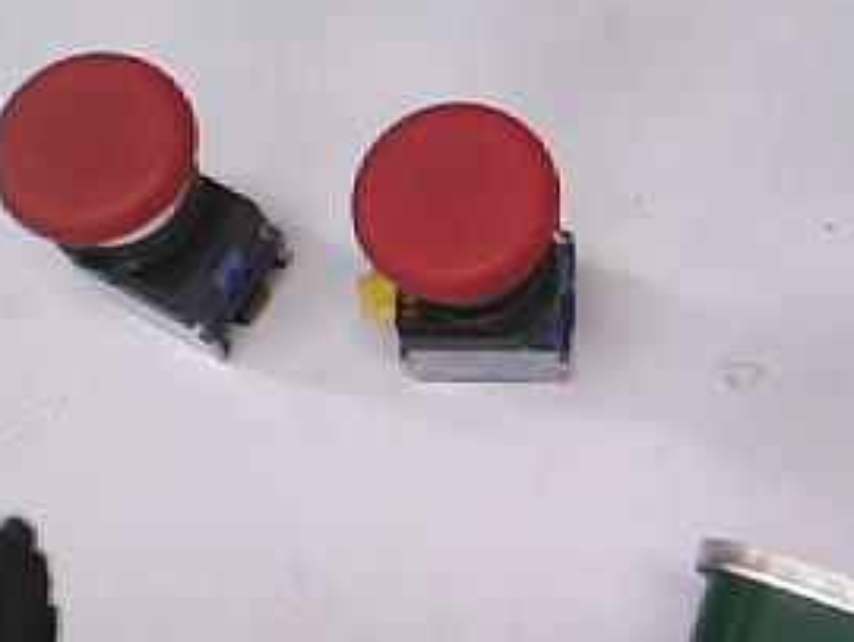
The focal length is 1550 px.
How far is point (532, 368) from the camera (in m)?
0.33
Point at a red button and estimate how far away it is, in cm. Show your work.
Position in the image: (457, 188)
Edge pixels: (352, 203), (558, 203)
Apparent size = 558 - 352 = 206 px
Actual size: about 3.7 cm
Distance = focal length * actual size / apparent size = 1550 * 3.7 / 206 = 27.8 cm
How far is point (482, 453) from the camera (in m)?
0.34
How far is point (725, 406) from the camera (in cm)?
33.6
